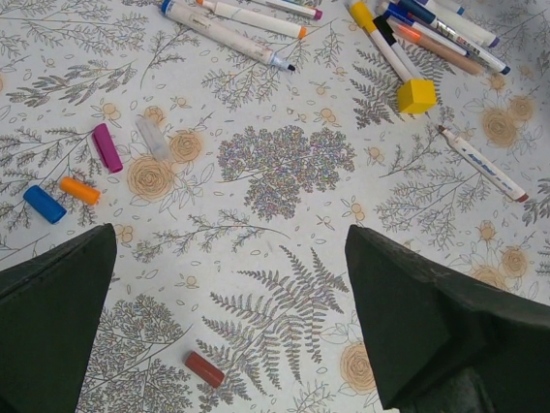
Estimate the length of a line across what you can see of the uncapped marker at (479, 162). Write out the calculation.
Physical span ~ 11.2 cm
Endpoints: (438, 127), (524, 200)
Span in the image = sqrt((524 - 438)**2 + (200 - 127)**2) = 113 px
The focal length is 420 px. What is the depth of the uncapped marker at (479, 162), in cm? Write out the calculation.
Distance from the camera = focal length * physical span / span in the image = 420 * 11.2 / 113 = 41.6 cm
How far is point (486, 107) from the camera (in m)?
0.44
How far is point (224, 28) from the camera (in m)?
0.40
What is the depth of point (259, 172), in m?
0.38
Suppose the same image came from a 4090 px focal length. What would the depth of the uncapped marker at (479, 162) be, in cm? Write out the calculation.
Distance from the camera = focal length * physical span / span in the image = 4090 * 11.2 / 113 = 405.4 cm
